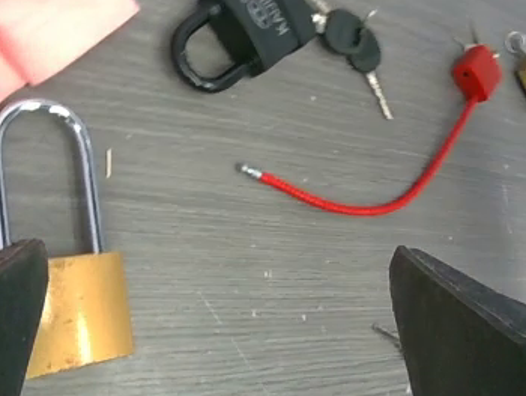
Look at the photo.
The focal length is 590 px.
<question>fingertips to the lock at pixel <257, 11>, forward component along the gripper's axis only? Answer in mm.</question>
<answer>Still 189 mm.</answer>
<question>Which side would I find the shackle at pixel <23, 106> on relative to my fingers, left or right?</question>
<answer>The answer is left.</answer>
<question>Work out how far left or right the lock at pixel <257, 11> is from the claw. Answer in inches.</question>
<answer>Roughly 0.7 in to the right for the lock at pixel <257, 11>.</answer>
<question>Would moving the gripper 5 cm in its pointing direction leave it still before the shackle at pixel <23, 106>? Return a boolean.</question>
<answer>true</answer>
